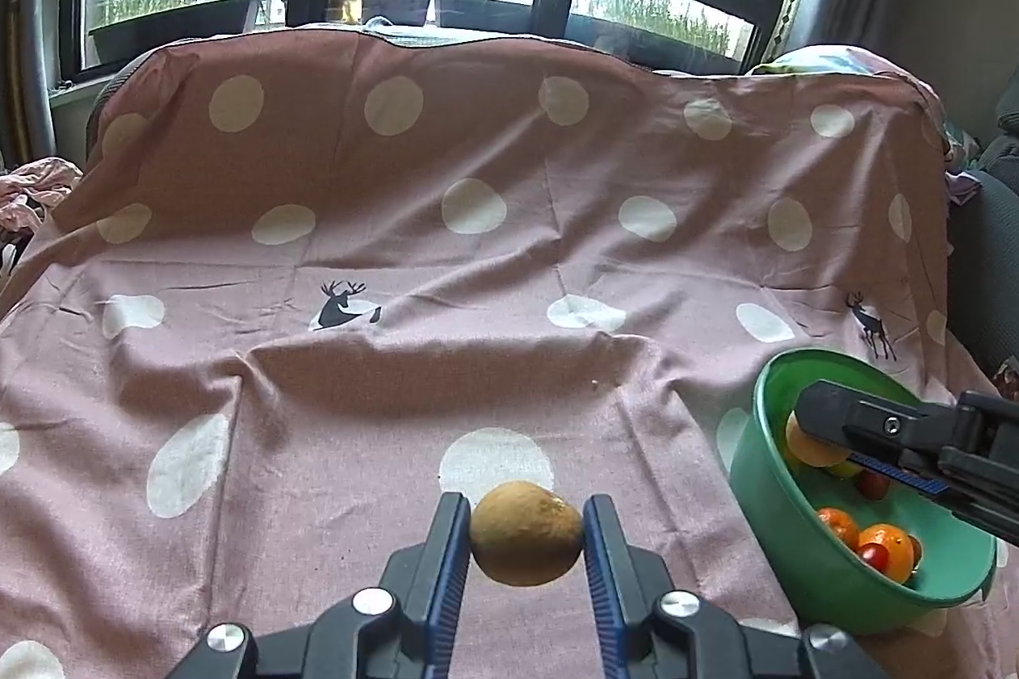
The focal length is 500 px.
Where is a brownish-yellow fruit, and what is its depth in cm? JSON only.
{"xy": [526, 534], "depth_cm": 10.9}
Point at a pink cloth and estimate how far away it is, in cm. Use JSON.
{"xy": [368, 383], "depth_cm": 29.5}
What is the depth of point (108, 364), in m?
0.263
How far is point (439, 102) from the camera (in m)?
0.476
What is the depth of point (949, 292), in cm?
56.0
